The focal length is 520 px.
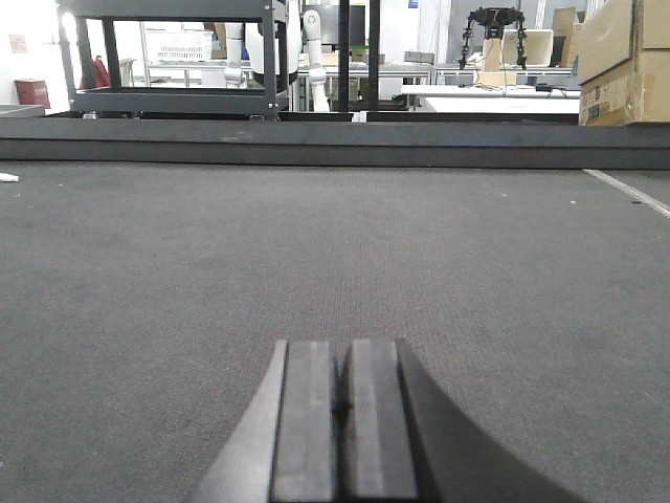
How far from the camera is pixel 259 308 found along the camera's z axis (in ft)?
1.510

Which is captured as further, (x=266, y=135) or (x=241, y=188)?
(x=266, y=135)

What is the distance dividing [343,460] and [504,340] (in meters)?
0.358

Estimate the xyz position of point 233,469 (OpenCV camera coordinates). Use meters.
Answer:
(-0.015, 0.035, 0.076)

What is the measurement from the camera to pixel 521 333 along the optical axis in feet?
1.377

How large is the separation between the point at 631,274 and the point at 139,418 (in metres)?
0.469

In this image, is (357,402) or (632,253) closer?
(357,402)

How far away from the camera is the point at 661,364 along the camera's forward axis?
1.249 feet

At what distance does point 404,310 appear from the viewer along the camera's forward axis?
0.456m

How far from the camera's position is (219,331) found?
16.64 inches

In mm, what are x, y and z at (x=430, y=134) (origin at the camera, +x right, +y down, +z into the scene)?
(171, -177, 922)

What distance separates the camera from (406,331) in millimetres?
422

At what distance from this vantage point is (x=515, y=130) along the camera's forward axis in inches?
36.34

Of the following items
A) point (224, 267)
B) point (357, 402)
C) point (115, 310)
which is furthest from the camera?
point (224, 267)

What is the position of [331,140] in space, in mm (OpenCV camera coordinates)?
(-6, -170, 942)

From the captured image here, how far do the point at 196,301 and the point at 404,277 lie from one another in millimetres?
203

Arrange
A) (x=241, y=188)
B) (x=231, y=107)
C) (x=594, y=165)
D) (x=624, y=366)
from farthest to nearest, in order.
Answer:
(x=231, y=107) > (x=594, y=165) > (x=241, y=188) > (x=624, y=366)

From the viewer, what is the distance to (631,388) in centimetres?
35.4

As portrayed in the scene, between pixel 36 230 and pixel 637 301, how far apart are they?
0.664 metres

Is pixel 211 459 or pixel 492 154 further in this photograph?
pixel 492 154

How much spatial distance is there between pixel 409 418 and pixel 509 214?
65.6 centimetres

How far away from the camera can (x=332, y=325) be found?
1.416ft

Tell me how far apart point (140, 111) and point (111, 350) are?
1.426 metres
